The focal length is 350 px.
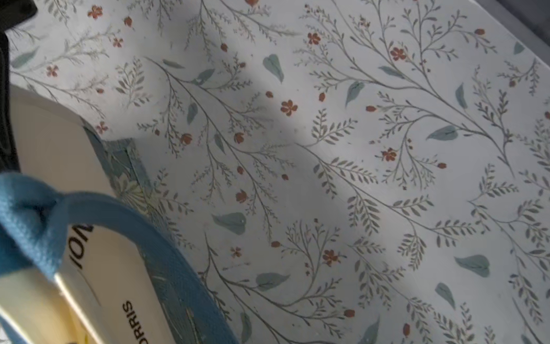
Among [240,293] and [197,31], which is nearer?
[240,293]

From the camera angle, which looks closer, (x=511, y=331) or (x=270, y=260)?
(x=270, y=260)

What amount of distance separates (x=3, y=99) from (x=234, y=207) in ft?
0.77

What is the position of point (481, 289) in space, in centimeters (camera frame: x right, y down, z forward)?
(17.9, 9.8, 36.4)

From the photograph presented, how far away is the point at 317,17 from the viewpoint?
398 millimetres

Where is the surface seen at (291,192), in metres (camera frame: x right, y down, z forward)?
(0.012, 0.018, 0.352)

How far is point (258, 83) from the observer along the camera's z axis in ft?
1.21

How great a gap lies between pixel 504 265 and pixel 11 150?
15.97 inches

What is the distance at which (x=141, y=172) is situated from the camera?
32.9cm

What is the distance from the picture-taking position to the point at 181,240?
323 millimetres

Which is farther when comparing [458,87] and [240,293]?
[458,87]

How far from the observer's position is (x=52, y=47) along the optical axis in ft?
1.11

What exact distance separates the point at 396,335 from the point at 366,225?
0.09m

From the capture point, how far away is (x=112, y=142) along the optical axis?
32.9 centimetres

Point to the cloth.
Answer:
[130, 289]

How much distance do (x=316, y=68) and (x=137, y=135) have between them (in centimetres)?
19.7

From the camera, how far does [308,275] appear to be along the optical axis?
1.109 ft

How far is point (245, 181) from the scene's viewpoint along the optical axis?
0.35 meters
